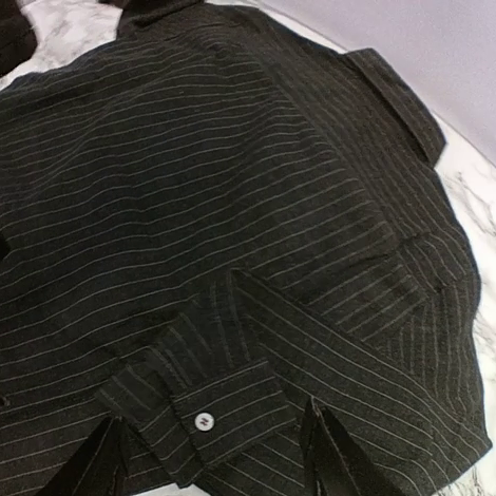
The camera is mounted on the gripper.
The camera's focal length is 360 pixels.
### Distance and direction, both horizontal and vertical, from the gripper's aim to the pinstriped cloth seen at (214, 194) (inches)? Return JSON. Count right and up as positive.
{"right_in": 0.3, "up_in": 0.0}

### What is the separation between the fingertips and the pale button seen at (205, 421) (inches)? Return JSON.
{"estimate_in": 4.9}

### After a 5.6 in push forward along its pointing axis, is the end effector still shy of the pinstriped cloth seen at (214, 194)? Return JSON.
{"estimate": true}

